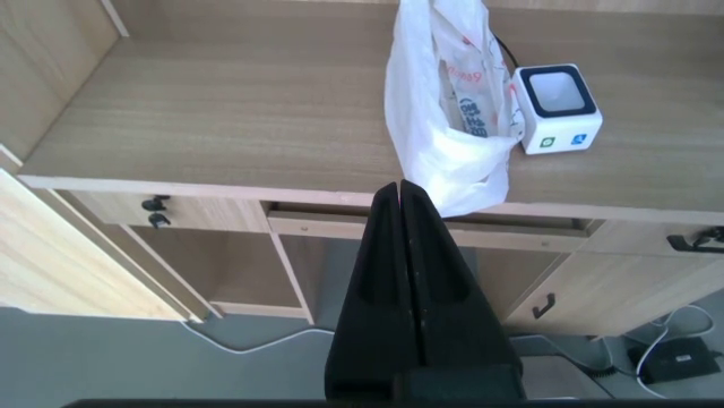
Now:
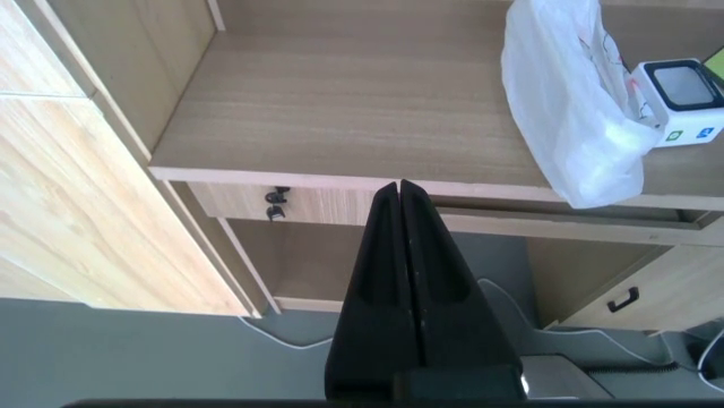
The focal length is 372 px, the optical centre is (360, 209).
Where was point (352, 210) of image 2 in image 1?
[238, 217]
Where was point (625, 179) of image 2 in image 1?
[482, 187]
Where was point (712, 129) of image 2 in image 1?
[585, 136]
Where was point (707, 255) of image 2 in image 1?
[607, 261]
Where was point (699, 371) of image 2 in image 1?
[637, 375]
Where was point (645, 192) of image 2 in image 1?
[509, 200]
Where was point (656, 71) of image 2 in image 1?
[532, 77]
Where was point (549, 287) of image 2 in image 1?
[487, 292]
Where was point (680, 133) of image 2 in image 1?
[553, 139]
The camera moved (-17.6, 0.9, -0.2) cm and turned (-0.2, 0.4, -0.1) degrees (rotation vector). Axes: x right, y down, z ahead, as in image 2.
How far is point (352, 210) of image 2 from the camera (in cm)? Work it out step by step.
Same point in image 1: (238, 217)
Lens distortion: small
With the camera's turn undone = (238, 217) rotated by (0.2, -0.4, 0.1) degrees = (235, 216)
Parallax in x = 235 - 352 = -117 px
Pixels from centre = 235 - 360 = -125 px
Depth = (focal length × move right - pixels from centre × move ahead) / parallax = (372 × (-17.6) - (-125) × (-0.2)) / (-117) = (-6547.2 - 25) / (-117) = -6572.2 / (-117) = 56.2 cm
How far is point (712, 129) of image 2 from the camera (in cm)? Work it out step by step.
Same point in image 1: (585, 136)
Lens distortion: small
With the camera's turn undone = (585, 136) rotated by (0.2, -0.4, 0.1) degrees = (582, 135)
Parallax in x = 582 - 712 = -130 px
Pixels from centre = 582 - 360 = 222 px
Depth = (focal length × move right - pixels from centre × move ahead) / parallax = (372 × (-17.6) - 222 × (-0.2)) / (-130) = (-6547.2 - (-44.4)) / (-130) = -6502.8 / (-130) = 50.0 cm
